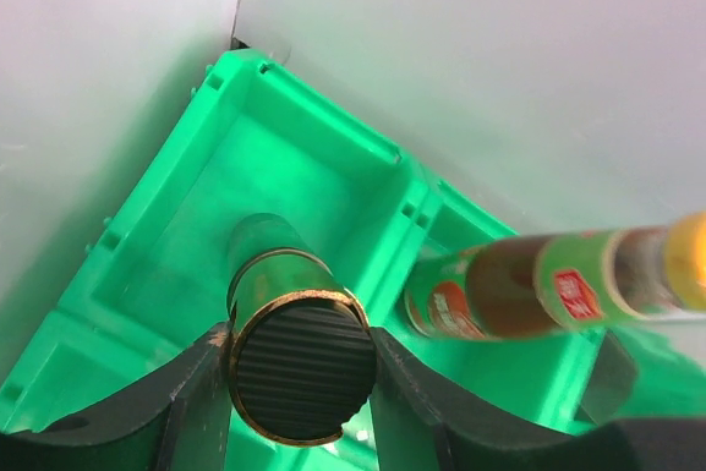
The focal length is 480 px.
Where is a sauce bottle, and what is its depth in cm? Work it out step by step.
Position in the image: (536, 285)
Opposite edges: (551, 234), (563, 329)
Size in the image = √((563 − 551)² + (329 − 234)²) = 96 px
Real size ≈ 4.0 cm
Distance from the camera = focal length × real size / size in the image = 480 × 4.0 / 96 = 20.0 cm
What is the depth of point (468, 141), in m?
0.29
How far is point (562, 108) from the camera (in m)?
0.23
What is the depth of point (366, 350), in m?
0.13
